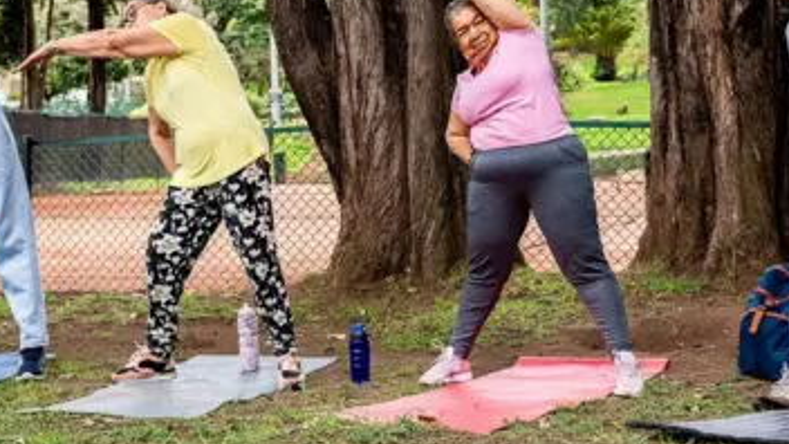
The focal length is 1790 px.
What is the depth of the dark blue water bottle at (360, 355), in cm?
788.7
